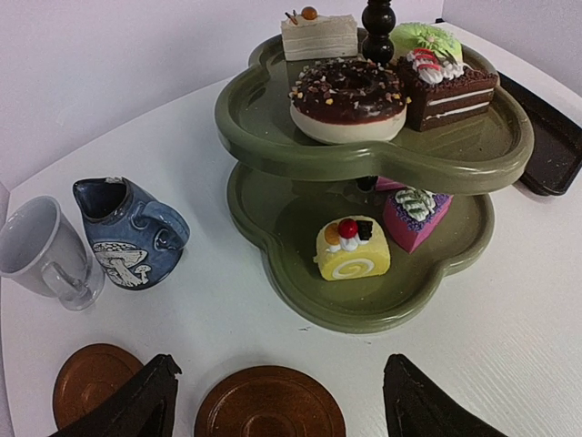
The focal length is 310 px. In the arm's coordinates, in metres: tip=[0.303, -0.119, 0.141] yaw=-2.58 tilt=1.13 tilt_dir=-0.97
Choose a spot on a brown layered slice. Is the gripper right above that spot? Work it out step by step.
Brown layered slice: at (447, 102)
Spot straight below the gripper: (297, 403)
Offset right in the image: about 0.101 m
Offset up in the image: about 0.135 m
Image right, in the arm's axes = (cos(yaw), sin(yaw)) = (cos(-2.58), sin(-2.58)) = (-0.846, -0.533)
Image up, in the arm's axes = (-sin(yaw), cos(yaw)) = (0.533, -0.846)
Move = offset right * image right + offset up * image up = 0.101 * (-0.846, -0.533) + 0.135 * (0.533, -0.846) = (-0.013, -0.168) m
Target = tip + move = (0.303, -0.119) + (-0.013, -0.168) = (0.290, -0.287) m
Distance to move = sqrt((-0.013)^2 + (-0.168)^2) = 0.169 m
Lined up (within 0.02 m)? 0.169 >= 0.02, so no
